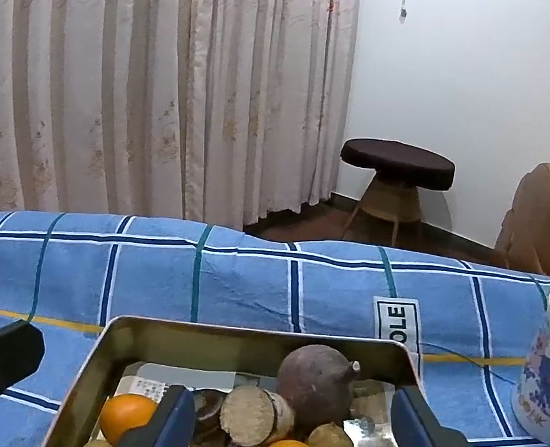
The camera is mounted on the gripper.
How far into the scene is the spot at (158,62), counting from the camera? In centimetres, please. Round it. It's 119 centimetres away.
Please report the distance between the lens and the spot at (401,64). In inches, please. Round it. Its depth is about 84 inches.
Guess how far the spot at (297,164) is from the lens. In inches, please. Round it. 82 inches from the camera.
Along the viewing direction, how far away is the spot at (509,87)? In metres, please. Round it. About 1.83 metres from the camera.
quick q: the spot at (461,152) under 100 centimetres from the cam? no
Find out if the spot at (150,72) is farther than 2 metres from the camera no
